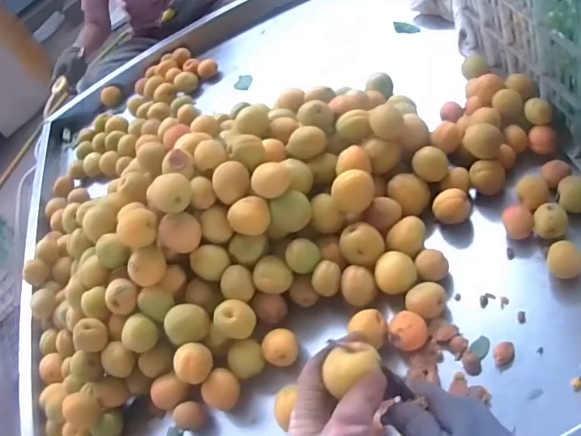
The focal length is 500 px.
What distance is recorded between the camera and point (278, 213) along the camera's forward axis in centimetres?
54.9

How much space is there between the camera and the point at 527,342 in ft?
1.47

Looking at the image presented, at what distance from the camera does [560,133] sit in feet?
1.80

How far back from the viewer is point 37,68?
1.88 meters

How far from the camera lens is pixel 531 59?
21.46 inches

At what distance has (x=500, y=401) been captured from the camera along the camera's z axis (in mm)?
423

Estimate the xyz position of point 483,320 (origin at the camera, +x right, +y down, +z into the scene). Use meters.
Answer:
(0.200, 0.104, 0.480)

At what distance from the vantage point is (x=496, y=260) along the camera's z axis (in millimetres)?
521

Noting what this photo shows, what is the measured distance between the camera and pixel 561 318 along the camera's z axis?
0.45m

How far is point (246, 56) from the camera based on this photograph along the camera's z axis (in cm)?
95.3
